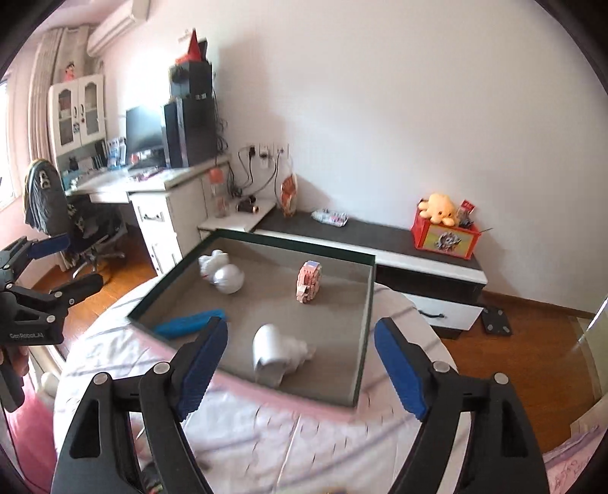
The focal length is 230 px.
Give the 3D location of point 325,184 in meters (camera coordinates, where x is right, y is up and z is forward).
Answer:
(0.142, 0.419, 1.238)

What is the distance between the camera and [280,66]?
914 millimetres

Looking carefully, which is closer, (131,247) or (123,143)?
(123,143)

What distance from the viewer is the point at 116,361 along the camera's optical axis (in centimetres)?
22.8

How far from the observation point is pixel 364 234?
1146mm

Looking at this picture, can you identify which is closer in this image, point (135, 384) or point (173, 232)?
point (135, 384)

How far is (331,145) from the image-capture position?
1.107 meters

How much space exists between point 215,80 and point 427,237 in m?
1.466

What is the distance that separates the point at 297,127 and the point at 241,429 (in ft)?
4.135

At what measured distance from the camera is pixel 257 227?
119.0 centimetres

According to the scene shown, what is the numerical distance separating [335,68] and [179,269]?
1.164m

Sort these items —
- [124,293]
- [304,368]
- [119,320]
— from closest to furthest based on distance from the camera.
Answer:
[304,368] < [119,320] < [124,293]

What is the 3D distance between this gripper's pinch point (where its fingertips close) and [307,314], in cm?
19.7

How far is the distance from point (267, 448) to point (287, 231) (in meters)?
1.029

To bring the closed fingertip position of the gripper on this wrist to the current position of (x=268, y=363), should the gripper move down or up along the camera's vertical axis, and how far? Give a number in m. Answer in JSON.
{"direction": "down", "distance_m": 0.065}

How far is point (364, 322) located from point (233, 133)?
4.350ft

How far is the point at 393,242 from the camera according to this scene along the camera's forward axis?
43.25 inches

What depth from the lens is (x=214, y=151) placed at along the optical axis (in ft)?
3.855

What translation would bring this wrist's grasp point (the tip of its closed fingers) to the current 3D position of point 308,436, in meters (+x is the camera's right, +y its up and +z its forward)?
(0.008, -0.141, 0.058)

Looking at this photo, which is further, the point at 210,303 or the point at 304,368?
the point at 210,303

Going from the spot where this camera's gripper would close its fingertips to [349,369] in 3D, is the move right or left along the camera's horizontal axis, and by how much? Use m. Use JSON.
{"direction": "right", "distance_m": 0.058}

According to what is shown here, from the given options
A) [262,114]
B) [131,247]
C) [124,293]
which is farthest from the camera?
[131,247]

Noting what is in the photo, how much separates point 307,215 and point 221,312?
1.058 metres

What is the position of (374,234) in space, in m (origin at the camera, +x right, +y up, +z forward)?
(0.385, 0.134, 1.156)

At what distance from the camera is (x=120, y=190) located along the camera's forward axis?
93.9cm

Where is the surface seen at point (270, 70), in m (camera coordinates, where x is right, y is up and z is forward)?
(-0.152, 1.007, 0.938)

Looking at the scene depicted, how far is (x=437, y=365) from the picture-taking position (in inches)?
2.74
